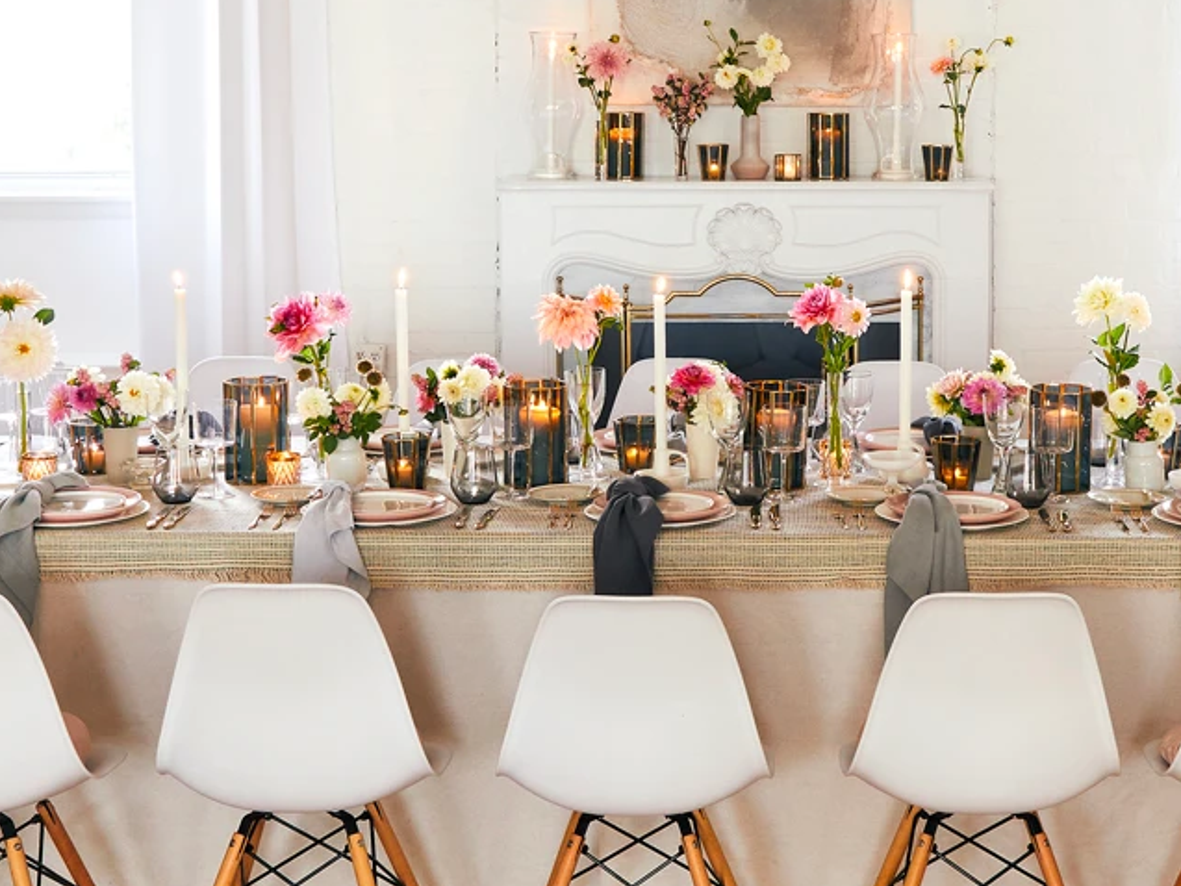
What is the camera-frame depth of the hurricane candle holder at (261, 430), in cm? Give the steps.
Edges: (255, 376), (259, 485)
Real span parallel to the image plane ≈ 21.6 cm
Span in pixels = √((259 − 255)² + (485 − 376)²) = 109 px
Focal length ≈ 1990 px
Distance = focal length × real span ÷ span in pixels = 1990 × 21.6 ÷ 109 = 394.3 cm
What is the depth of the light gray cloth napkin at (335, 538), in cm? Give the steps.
Edges: (330, 481), (330, 584)
Real span parallel to the image plane ≈ 17.8 cm
Span in pixels = 584 − 481 = 103 px
Distance = focal length × real span ÷ span in pixels = 1990 × 17.8 ÷ 103 = 343.9 cm
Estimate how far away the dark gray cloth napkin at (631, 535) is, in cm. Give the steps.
Edges: (638, 473), (619, 595)
Real span parallel to the image plane ≈ 21.1 cm
Span in pixels = √((638 − 619)² + (595 − 473)²) = 123 px
Distance = focal length × real span ÷ span in pixels = 1990 × 21.1 ÷ 123 = 341.4 cm
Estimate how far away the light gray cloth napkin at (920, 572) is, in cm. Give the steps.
Edges: (934, 482), (883, 643)
Real span parallel to the image plane ≈ 28.9 cm
Span in pixels = √((934 − 883)² + (643 − 482)²) = 169 px
Distance = focal length × real span ÷ span in pixels = 1990 × 28.9 ÷ 169 = 340.3 cm
